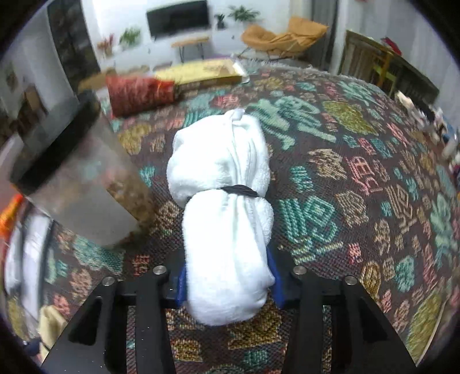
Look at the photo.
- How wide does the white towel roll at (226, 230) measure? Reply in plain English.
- The real width of the white towel roll at (226, 230) is roughly 5.5 centimeters.
